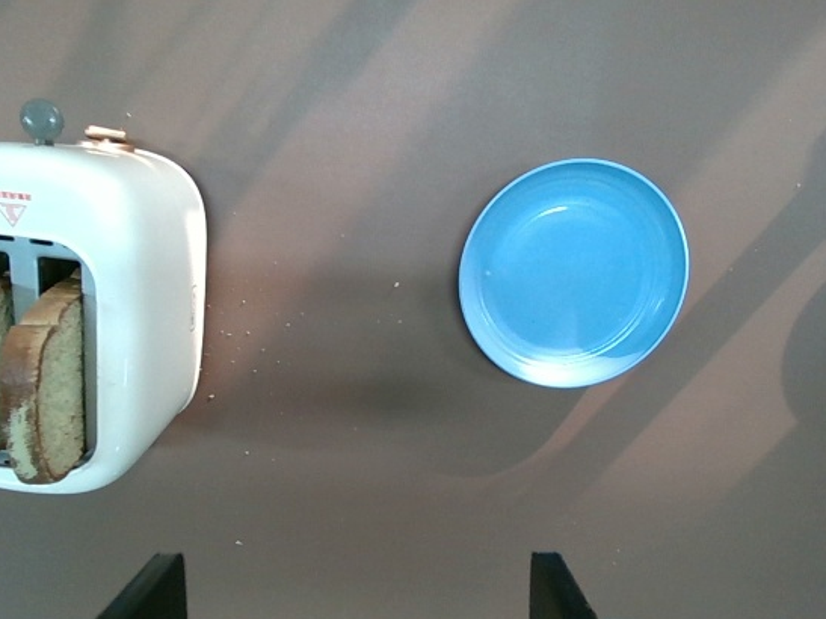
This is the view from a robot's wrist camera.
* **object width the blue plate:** 0.20 m
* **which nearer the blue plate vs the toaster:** the toaster
